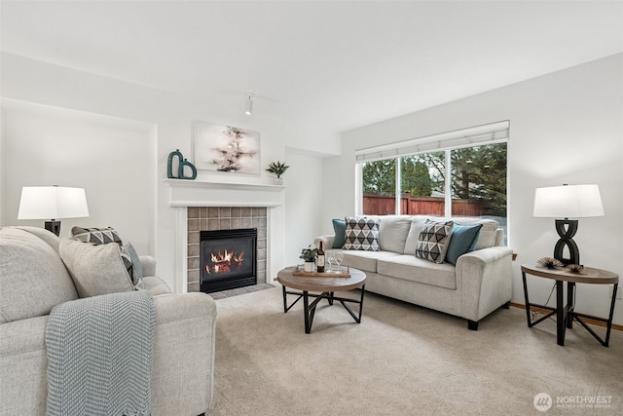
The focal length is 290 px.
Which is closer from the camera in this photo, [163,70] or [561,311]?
[561,311]

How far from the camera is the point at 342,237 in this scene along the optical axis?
4.06 metres

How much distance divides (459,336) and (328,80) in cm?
275

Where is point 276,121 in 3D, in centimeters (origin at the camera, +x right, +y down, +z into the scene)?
(-52, -130, 442)

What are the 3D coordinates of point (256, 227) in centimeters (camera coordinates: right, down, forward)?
(-79, 28, 420)

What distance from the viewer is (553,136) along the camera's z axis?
3.00 m

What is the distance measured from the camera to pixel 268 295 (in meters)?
3.64

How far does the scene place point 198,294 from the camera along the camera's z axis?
1.42m

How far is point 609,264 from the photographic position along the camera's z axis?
267 cm

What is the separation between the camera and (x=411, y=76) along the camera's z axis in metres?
3.03

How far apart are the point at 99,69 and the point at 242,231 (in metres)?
2.35

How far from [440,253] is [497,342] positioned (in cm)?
92

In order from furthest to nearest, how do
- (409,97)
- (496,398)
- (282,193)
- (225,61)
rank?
(282,193) → (409,97) → (225,61) → (496,398)

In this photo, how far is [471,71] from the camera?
2.93 meters

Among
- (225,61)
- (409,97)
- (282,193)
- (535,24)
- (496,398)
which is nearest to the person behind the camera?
(496,398)

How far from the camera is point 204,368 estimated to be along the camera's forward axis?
4.53ft

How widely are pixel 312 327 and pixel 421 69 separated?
266 cm

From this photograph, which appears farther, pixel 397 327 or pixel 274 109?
pixel 274 109

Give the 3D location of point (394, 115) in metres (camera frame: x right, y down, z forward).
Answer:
(1.22, -1.36, 4.32)

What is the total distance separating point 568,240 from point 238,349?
292 cm

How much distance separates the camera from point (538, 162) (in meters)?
3.10

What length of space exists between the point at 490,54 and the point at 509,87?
3.03ft

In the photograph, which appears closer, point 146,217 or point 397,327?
point 397,327
